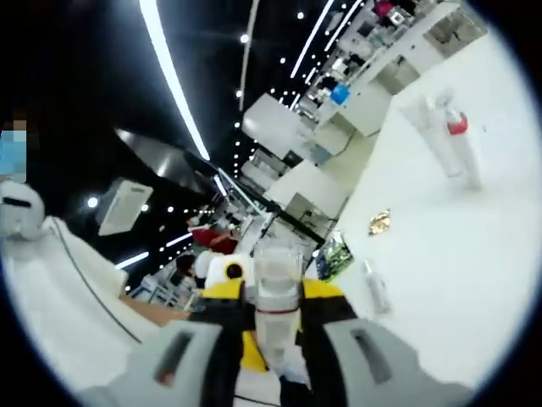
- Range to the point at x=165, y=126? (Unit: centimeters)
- I'd say 236.9 centimeters.
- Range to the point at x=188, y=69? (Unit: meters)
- Approximately 1.884 meters.
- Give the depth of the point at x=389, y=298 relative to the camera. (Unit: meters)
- Around 0.217 meters.
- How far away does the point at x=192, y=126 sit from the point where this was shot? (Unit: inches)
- Around 105.2 inches.
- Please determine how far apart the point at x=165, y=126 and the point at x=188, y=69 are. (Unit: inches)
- My estimate is 40.4 inches.
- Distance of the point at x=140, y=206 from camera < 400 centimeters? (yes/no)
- Yes
